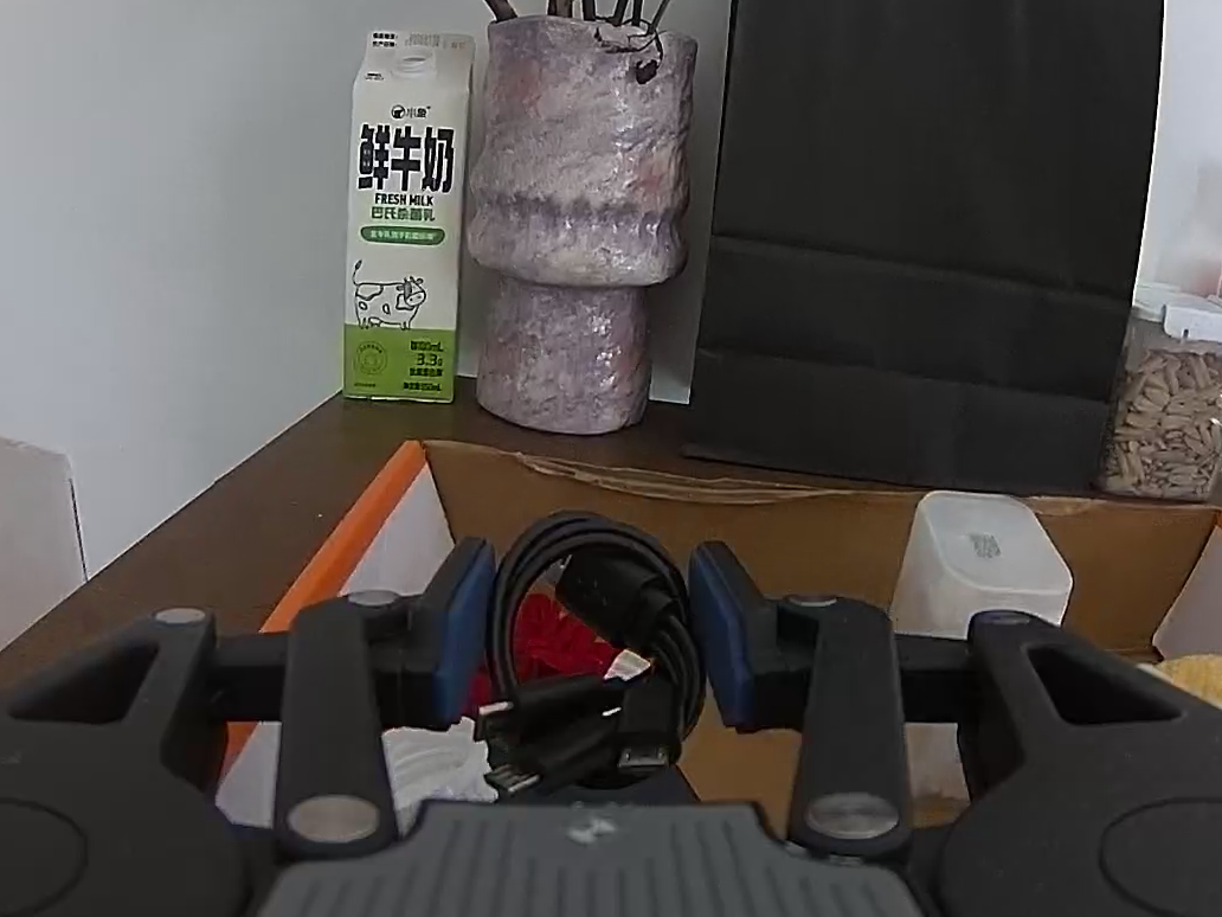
(1) Which image half, left or right, should the arm drop a lid in so it is on the other side from the milk carton near (415, 76)?
Solution: right
(2) Would swinging the camera left bring the black paper bag near (941, 103) closer to the middle of the image?
Solution: no
